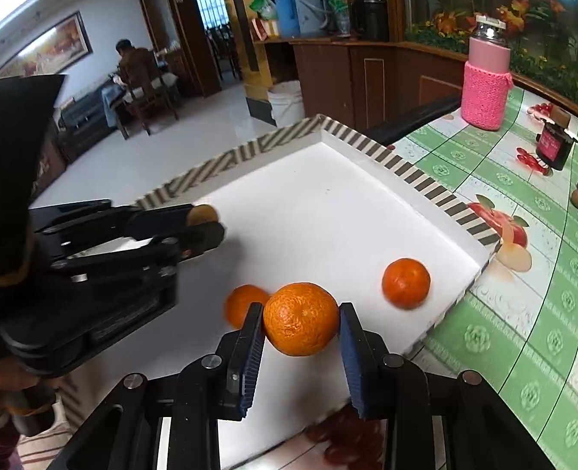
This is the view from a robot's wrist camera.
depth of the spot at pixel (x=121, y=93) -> 245 centimeters
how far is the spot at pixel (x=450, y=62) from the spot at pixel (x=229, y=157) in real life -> 120 centimeters
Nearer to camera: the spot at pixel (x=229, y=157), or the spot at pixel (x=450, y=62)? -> the spot at pixel (x=229, y=157)
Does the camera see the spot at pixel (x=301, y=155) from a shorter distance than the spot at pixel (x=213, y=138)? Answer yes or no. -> yes
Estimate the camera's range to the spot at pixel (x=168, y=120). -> 282 centimeters
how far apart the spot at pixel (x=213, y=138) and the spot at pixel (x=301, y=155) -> 210 centimeters
